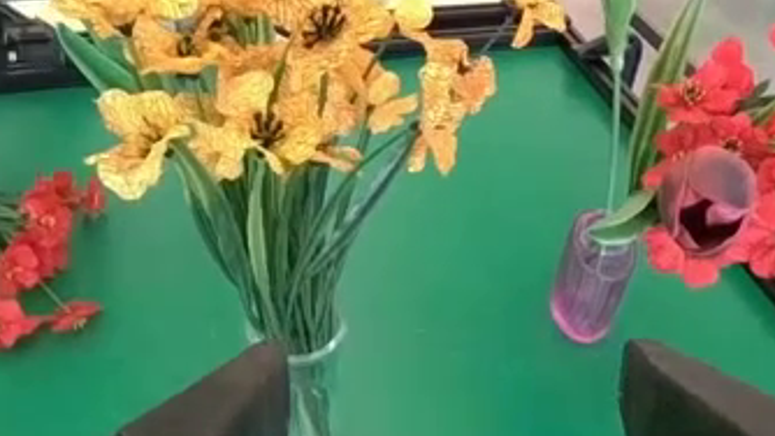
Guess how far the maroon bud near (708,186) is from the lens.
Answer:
26.0 cm
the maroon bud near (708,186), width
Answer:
3.6 cm
